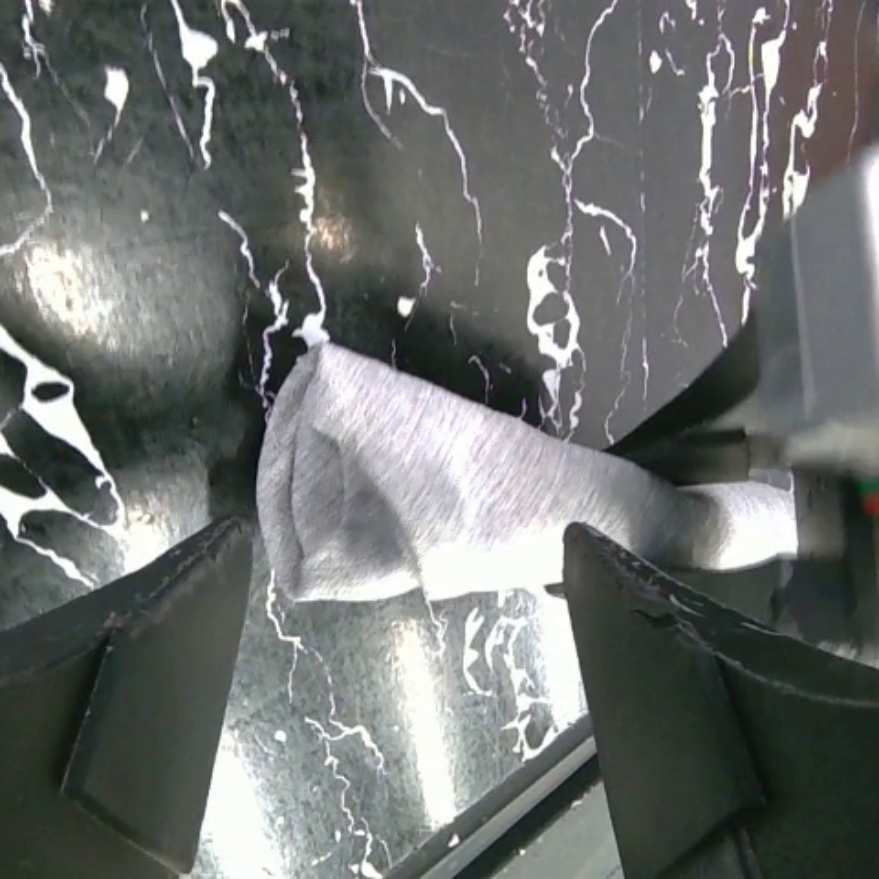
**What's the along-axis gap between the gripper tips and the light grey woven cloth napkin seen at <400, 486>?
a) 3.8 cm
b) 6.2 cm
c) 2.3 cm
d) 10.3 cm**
c)

